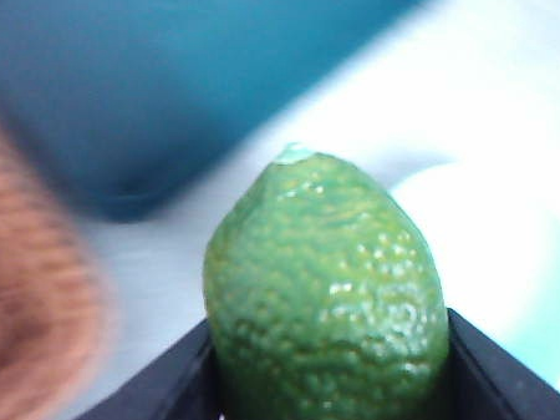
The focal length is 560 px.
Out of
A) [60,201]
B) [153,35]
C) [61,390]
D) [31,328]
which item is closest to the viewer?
[61,390]

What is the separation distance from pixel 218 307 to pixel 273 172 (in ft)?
0.093

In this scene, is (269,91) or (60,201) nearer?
(60,201)

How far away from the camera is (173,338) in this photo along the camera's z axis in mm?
295

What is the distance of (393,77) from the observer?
344mm

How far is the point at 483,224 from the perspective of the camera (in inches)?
12.90

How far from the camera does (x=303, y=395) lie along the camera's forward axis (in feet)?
0.296

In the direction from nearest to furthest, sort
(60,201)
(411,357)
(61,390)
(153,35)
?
(411,357), (61,390), (60,201), (153,35)

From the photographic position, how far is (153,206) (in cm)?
30.9

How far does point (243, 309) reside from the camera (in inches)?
3.80

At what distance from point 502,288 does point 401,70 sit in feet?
0.478

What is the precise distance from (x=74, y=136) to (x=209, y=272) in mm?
232

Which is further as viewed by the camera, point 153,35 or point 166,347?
point 153,35

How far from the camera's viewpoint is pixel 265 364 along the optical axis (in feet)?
0.305

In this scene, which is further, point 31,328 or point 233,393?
point 31,328

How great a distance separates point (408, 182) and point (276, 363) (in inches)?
9.93

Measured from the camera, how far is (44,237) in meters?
0.240

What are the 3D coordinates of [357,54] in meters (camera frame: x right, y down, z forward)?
(0.048, -0.097, 0.345)

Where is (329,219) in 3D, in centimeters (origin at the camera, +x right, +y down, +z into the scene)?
(0.9, 0.2, 9.9)

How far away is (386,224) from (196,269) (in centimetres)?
21.5

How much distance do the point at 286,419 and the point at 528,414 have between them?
0.037 m

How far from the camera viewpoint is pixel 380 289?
0.299ft

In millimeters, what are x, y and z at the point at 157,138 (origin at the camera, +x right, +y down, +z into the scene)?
(-67, -39, 318)
